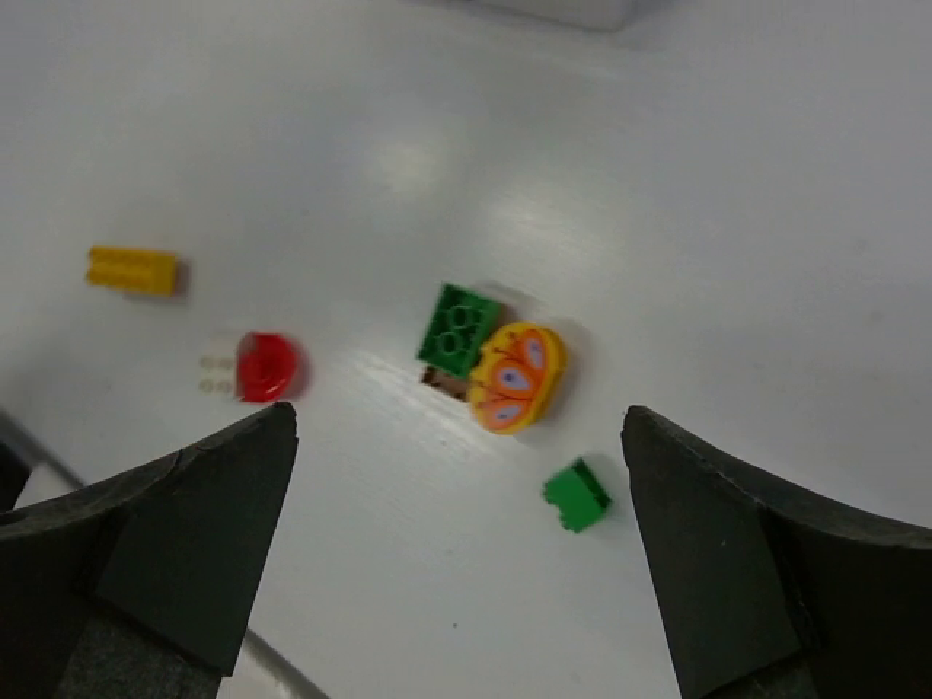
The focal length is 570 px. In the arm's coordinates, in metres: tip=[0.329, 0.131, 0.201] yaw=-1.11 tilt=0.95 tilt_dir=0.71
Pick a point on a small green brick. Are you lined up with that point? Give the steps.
Small green brick: pixel (578, 494)
Spot straight below the gripper: (584, 388)
Offset right in the image ≈ 0.001 m
Offset up in the image ≈ -0.053 m
Image right, in the arm's axes = (cos(yaw), sin(yaw)) = (cos(-1.11), sin(-1.11)) = (0.445, -0.896)
Image up, in the arm's axes = (-sin(yaw), cos(yaw)) = (0.896, 0.445)
Move = offset right · image right + offset up · image up = 0.001 · (0.445, -0.896) + (-0.053) · (0.896, 0.445) = (-0.047, -0.024) m
New position = tip + move = (0.329, 0.131) + (-0.047, -0.024) = (0.282, 0.107) m
Length of the move = √((-0.047)² + (-0.024)²) = 0.053 m
Lined up (within 0.02 m)? 0.053 ≥ 0.02, so no
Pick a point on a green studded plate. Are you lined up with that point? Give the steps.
Green studded plate: pixel (463, 328)
Spot straight below the gripper: (584, 388)
Offset right in the image ≈ -0.062 m
Offset up in the image ≈ 0.034 m
Image right, in the arm's axes = (cos(yaw), sin(yaw)) = (cos(-1.11), sin(-1.11)) = (0.445, -0.896)
Image up, in the arm's axes = (-sin(yaw), cos(yaw)) = (0.896, 0.445)
Move = offset right · image right + offset up · image up = -0.062 · (0.445, -0.896) + 0.034 · (0.896, 0.445) = (0.003, 0.071) m
New position = tip + move = (0.329, 0.131) + (0.003, 0.071) = (0.332, 0.202) m
Length of the move = √(0.003² + 0.071²) = 0.071 m
Lined up (within 0.02 m)? 0.071 ≥ 0.02, so no
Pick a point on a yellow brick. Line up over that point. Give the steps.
Yellow brick: pixel (133, 268)
Spot straight below the gripper: (584, 388)
Offset right in the image ≈ -0.316 m
Offset up in the image ≈ 0.083 m
Image right, in the arm's axes = (cos(yaw), sin(yaw)) = (cos(-1.11), sin(-1.11)) = (0.445, -0.896)
Image up, in the arm's axes = (-sin(yaw), cos(yaw)) = (0.896, 0.445)
Move = offset right · image right + offset up · image up = -0.316 · (0.445, -0.896) + 0.083 · (0.896, 0.445) = (-0.066, 0.320) m
New position = tip + move = (0.329, 0.131) + (-0.066, 0.320) = (0.263, 0.451) m
Length of the move = √((-0.066)² + 0.320²) = 0.327 m
Lined up before the move (within 0.02 m)? 0.327 ≥ 0.02, so no
